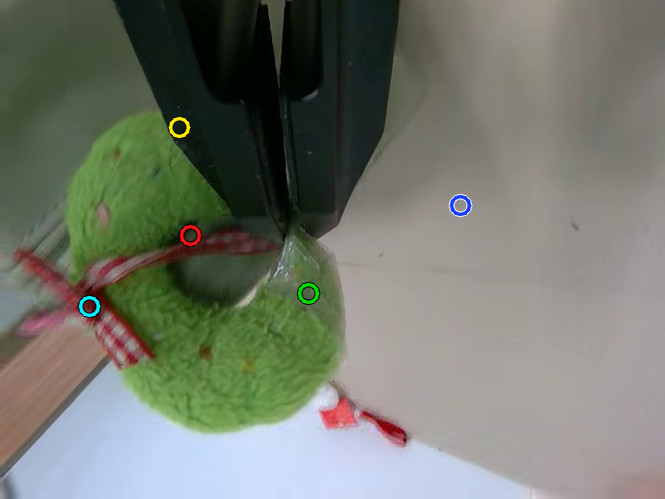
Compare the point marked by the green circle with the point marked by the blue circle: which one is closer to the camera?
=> point marked by the green circle
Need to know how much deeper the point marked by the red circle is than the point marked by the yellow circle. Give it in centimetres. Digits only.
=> 3.8
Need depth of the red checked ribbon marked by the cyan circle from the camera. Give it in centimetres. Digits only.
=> 8.8
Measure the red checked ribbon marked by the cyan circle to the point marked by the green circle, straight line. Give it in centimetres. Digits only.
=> 4.7
